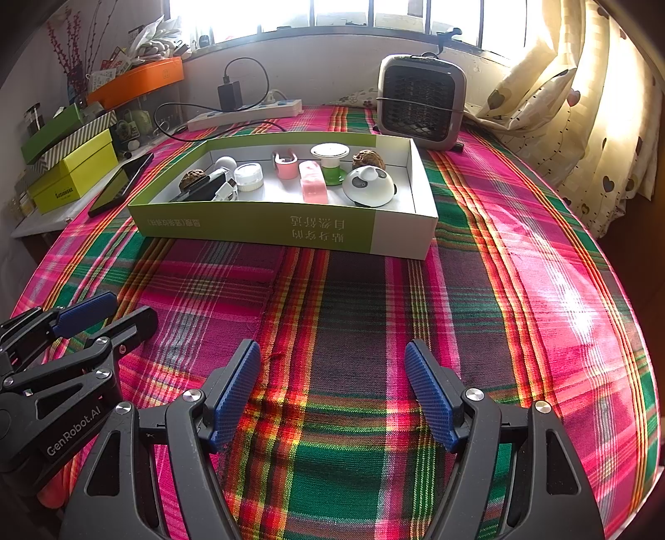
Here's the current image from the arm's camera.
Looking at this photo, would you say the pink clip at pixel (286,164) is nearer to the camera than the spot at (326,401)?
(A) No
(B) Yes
A
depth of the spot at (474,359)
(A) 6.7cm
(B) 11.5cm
B
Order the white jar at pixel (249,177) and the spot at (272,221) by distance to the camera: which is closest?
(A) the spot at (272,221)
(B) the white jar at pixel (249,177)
A
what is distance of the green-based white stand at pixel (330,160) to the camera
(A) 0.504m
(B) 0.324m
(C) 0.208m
C
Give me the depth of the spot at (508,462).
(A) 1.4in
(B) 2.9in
B
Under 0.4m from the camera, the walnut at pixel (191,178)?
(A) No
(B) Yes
B
